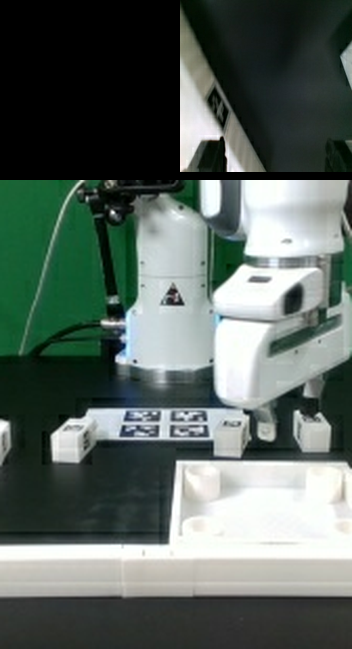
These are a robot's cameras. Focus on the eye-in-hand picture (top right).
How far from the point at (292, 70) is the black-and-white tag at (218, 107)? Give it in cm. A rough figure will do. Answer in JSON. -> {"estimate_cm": 8}
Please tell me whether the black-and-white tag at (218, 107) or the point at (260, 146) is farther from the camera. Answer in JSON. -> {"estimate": "point at (260, 146)"}
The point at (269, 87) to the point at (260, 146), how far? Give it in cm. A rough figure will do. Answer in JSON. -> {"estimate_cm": 4}
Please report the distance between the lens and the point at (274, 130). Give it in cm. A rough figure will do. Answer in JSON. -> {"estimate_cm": 14}
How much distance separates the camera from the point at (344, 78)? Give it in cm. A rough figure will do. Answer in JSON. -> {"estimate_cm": 14}
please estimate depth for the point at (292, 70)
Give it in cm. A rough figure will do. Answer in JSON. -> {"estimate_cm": 13}
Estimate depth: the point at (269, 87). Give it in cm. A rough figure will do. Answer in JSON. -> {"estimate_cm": 13}
